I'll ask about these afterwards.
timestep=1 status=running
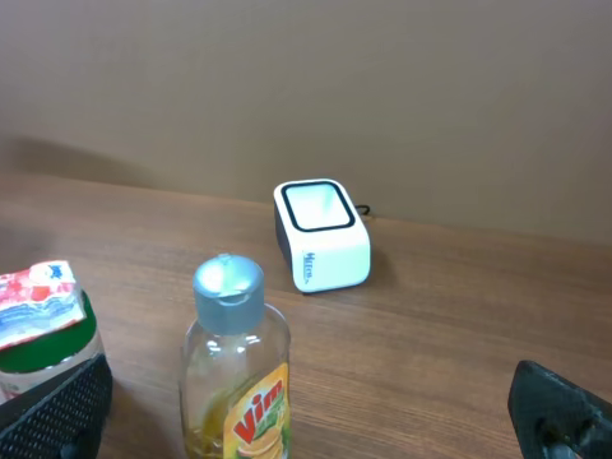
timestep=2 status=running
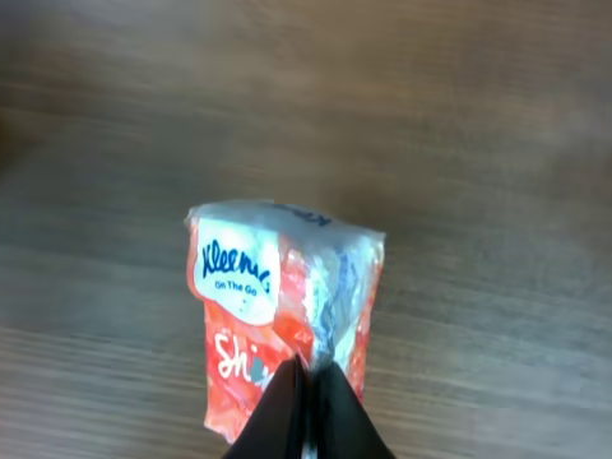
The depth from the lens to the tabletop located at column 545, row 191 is 162 mm.
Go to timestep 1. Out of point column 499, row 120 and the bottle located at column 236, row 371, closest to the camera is the bottle located at column 236, row 371.
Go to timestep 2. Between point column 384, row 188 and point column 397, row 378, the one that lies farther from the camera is point column 397, row 378.
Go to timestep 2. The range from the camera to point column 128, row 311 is 201 mm.
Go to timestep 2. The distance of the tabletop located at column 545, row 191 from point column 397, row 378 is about 108 mm.
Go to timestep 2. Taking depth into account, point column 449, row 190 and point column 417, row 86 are 43 mm apart.
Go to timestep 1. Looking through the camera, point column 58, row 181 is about 775 mm away.
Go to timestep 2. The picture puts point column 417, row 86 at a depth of 153 mm.
